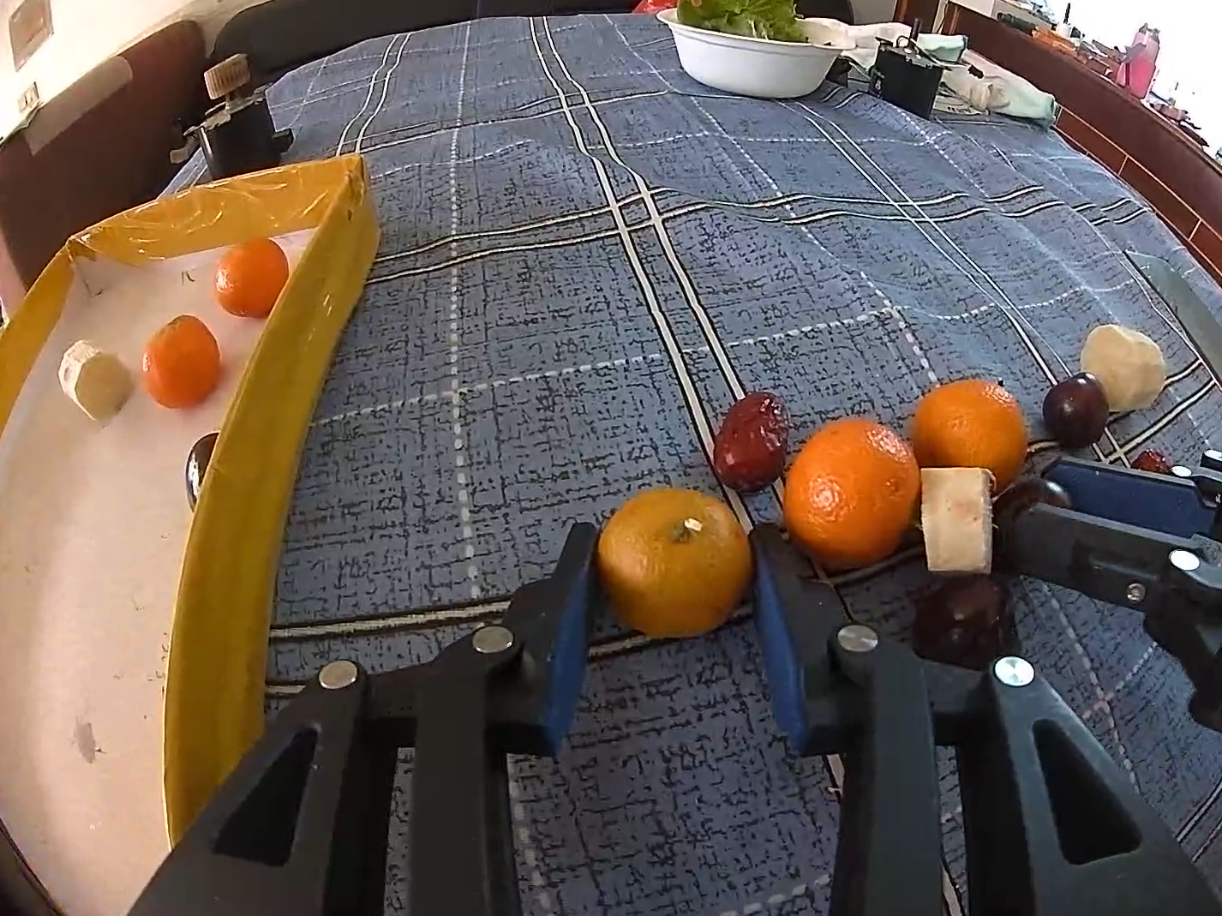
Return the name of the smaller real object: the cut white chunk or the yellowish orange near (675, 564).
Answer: cut white chunk
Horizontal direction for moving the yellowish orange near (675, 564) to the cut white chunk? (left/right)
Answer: right
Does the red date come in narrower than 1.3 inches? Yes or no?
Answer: Yes
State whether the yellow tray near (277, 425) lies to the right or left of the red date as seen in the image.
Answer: left
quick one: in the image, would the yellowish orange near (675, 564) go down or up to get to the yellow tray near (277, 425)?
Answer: up
